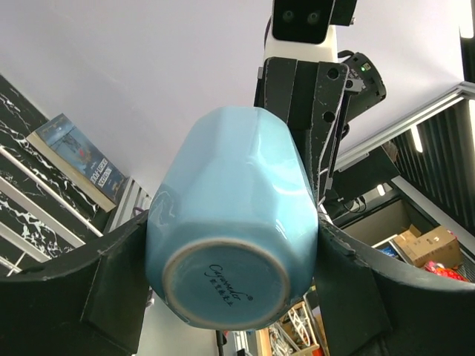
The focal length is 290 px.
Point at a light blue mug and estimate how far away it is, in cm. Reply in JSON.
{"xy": [233, 218], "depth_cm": 9.6}
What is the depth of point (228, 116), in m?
0.157
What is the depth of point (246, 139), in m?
0.133
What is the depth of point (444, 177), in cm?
349.1
